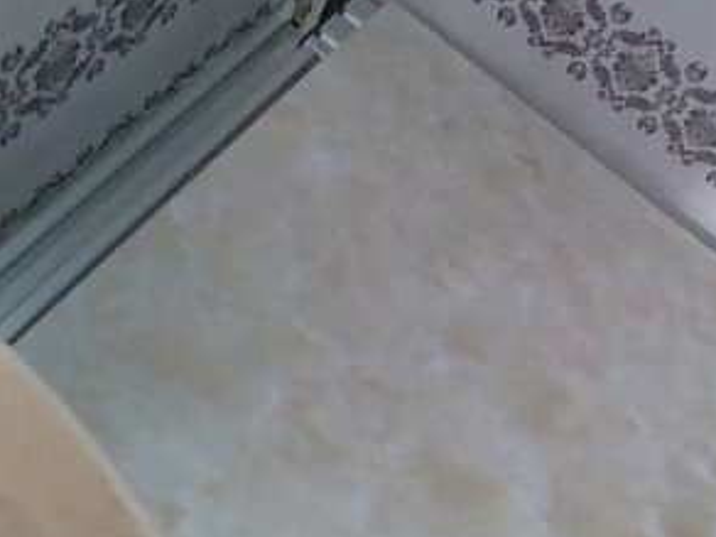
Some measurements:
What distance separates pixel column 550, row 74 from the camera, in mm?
654
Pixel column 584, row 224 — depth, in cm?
63.5
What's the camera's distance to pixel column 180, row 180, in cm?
56.6
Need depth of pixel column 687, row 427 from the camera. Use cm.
58.0
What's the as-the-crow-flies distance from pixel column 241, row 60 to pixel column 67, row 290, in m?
0.217
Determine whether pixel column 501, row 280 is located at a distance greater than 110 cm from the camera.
no
